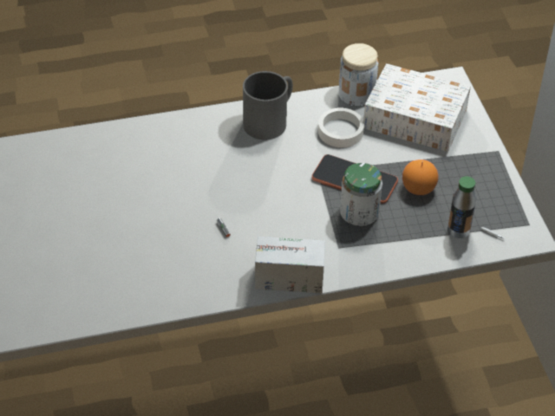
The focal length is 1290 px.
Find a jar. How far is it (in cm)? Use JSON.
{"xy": [361, 194], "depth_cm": 240.7}
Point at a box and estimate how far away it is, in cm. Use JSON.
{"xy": [416, 107], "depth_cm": 260.9}
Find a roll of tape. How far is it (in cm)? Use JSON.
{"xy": [341, 115], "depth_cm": 267.3}
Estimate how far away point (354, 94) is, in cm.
268.0
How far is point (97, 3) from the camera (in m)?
4.17
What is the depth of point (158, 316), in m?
2.31
